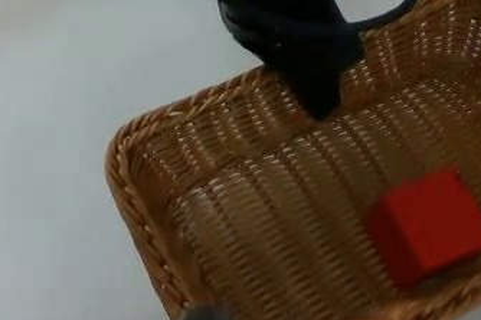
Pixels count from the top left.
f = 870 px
- the cube grip opening: 2.6 in
- the cube depth: 19.7 in
- estimated depth of the basket: 20.1 in
